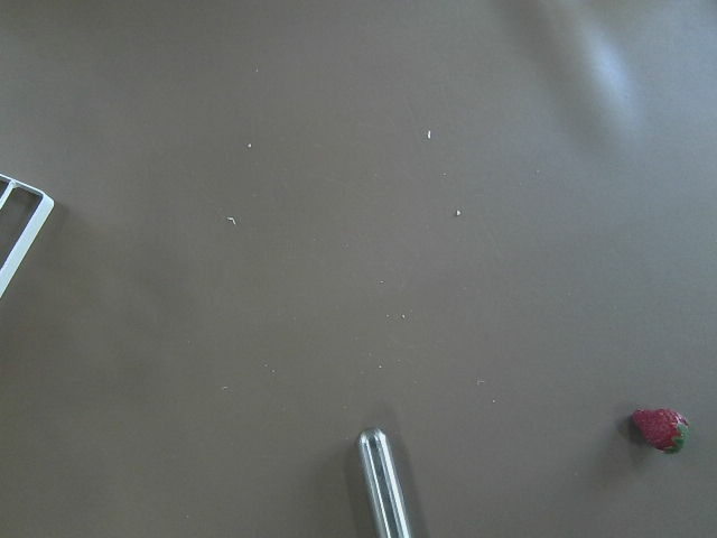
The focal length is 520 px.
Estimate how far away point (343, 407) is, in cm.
37.0
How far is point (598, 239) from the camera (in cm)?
42.9
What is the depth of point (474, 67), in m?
0.45
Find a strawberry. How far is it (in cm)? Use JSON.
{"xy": [663, 426], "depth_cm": 37.2}
